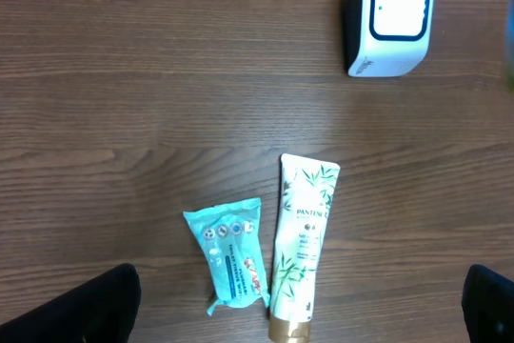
Q1. left/right distance from the fingertips to the teal packet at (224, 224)
Measure in inches. Roughly is fine. Count right as positive.
A1. -3

Q2. In this image, how far are the gripper's fingertips from the tube at (308, 174)? Measure in inches. Roughly is fine.
A2. 11

Q3. What forward advance puts the fingertips level with the teal packet? Measure in inches. Roughly is fine.
A3. 9

